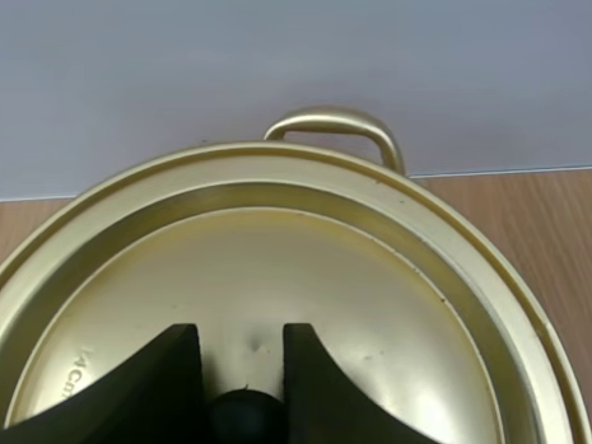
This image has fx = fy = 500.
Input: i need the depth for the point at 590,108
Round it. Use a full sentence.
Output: From where the picture was taken, the point at 590,108 is about 20 cm away.
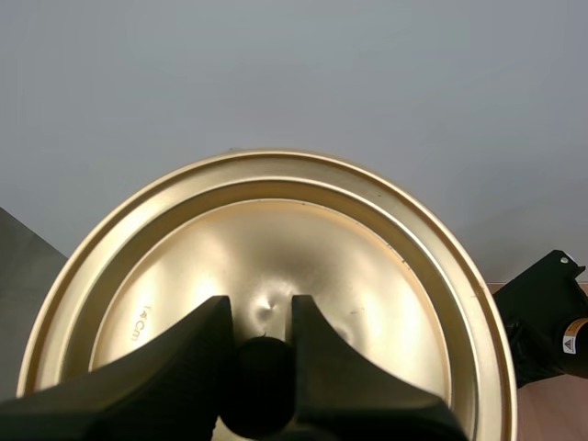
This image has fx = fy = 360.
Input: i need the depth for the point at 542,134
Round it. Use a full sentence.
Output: From where the picture was taken, the point at 542,134 is about 32 cm away.
